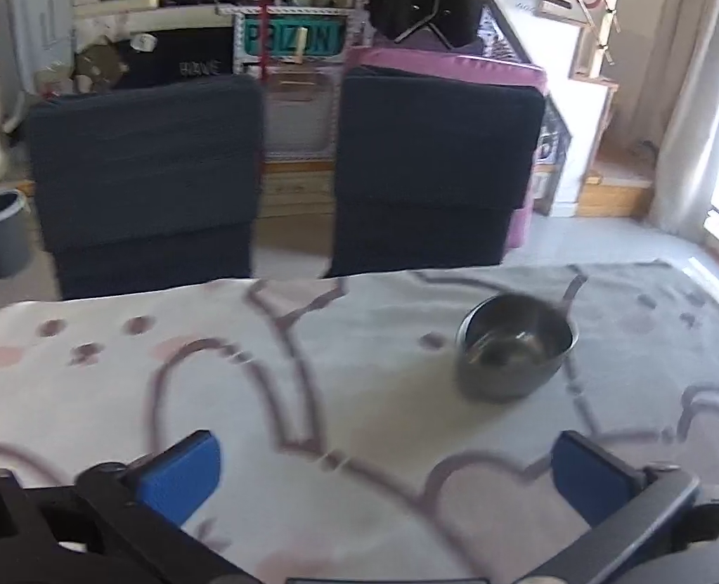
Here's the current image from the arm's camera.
whats closer to the camera the spot at pixel (623, 33) or the spot at pixel (242, 112)
[A] the spot at pixel (623, 33)
[B] the spot at pixel (242, 112)
Answer:
[B]
I'd like to know the distance between the spot at pixel (623, 33) and the spot at pixel (183, 207).
[A] 103.6 inches
[B] 215.7 inches
Answer:
[A]
I need to know which of the spot at pixel (601, 169) and the spot at pixel (305, 524) is farther from the camera.
[A] the spot at pixel (601, 169)
[B] the spot at pixel (305, 524)
Answer:
[A]
How far away does the spot at pixel (637, 364) sit from the point where this was shot?
[A] 17.7 inches
[B] 11.5 inches
Answer:
[A]
Which is the more faraway one, the spot at pixel (183, 207) or the spot at pixel (710, 178)?
[A] the spot at pixel (183, 207)
[B] the spot at pixel (710, 178)
Answer:
[B]
